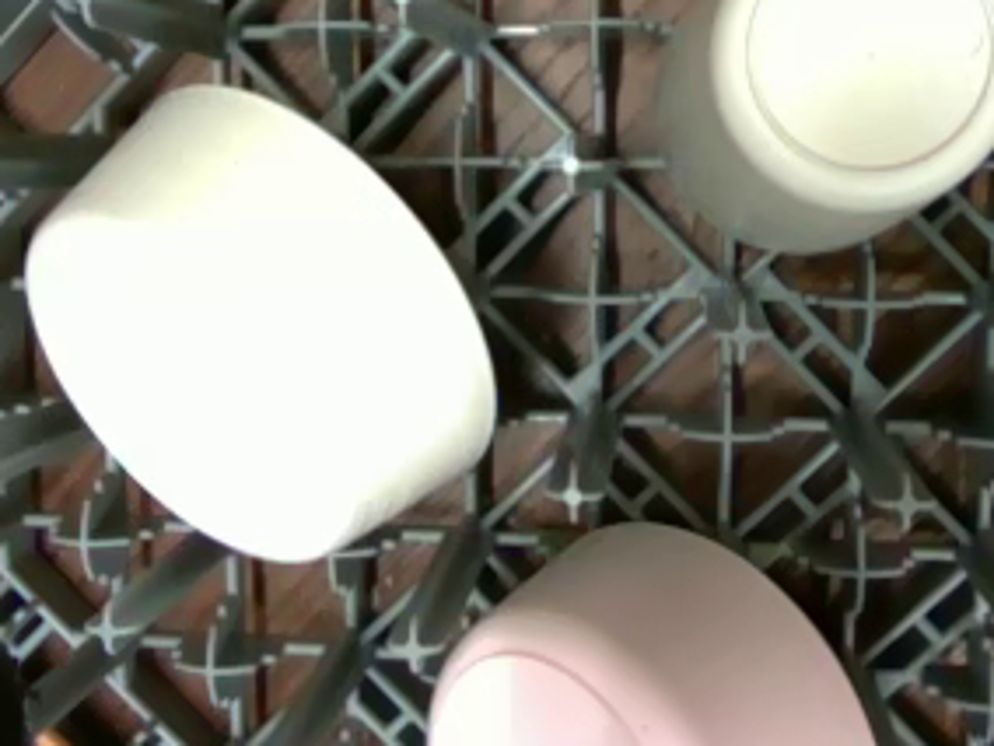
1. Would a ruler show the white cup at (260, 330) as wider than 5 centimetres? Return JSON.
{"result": true}
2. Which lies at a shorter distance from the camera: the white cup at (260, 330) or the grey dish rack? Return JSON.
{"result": "white cup"}
